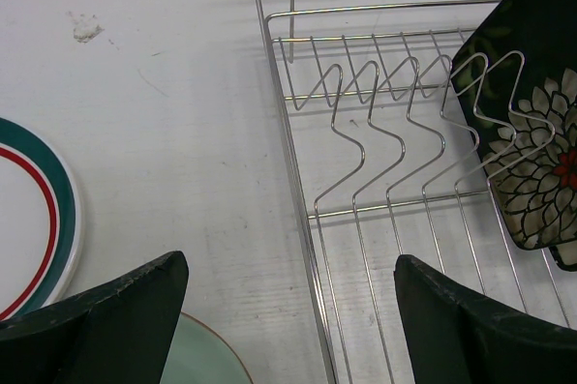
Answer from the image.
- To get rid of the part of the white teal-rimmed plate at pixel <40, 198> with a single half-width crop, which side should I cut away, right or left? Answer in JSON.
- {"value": "left"}
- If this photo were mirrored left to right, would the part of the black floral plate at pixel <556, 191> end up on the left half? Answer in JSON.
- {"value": "yes"}
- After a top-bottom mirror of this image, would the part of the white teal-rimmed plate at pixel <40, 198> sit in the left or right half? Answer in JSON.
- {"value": "left"}
